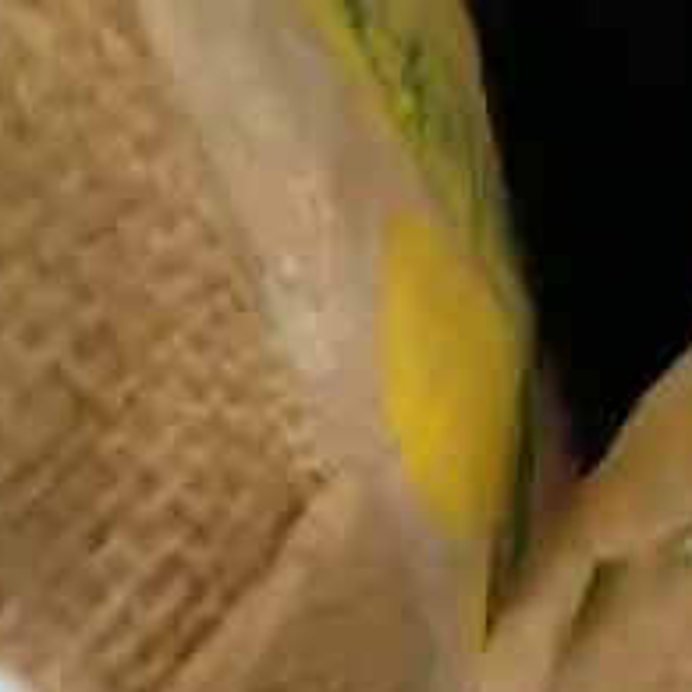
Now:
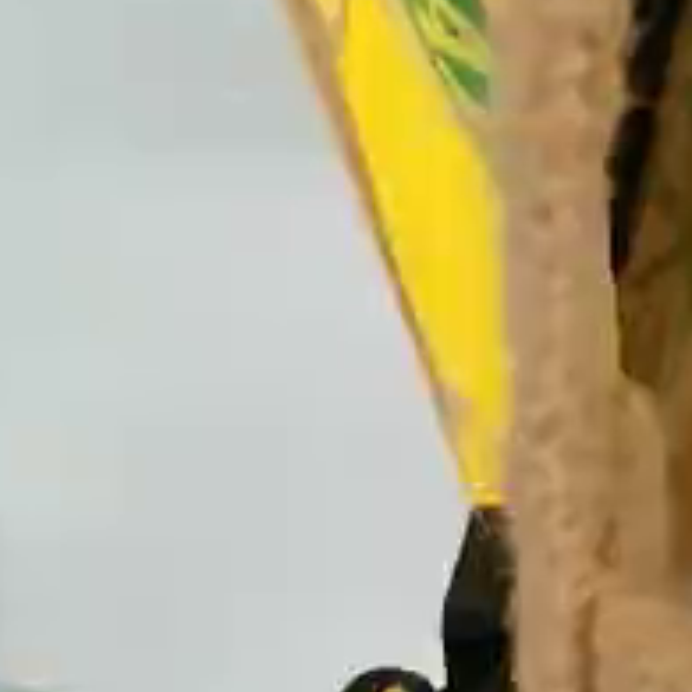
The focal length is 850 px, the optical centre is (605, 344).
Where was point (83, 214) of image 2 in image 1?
out of view
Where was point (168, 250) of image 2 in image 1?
out of view
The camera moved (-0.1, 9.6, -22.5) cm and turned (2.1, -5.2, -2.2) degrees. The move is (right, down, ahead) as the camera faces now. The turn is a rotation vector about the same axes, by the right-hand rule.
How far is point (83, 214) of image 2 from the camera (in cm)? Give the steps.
In image 1: out of view, so can't triangulate
Estimated depth: about 61.7 cm
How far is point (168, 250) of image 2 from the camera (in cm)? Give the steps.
In image 1: out of view, so can't triangulate
Estimated depth: about 62.5 cm
